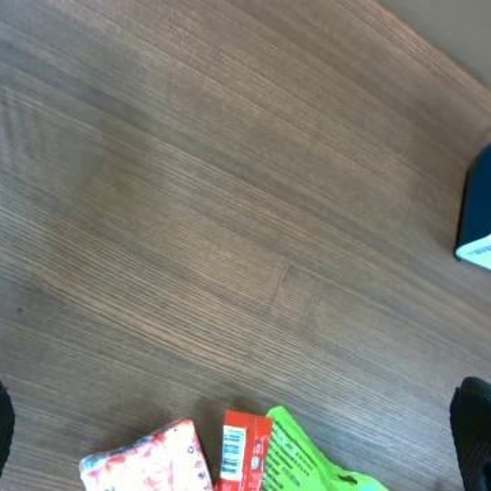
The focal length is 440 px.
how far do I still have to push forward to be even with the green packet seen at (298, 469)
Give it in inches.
Approximately 5.6 in.
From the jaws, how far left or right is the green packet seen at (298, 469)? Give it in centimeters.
Close to 4.5 cm right.
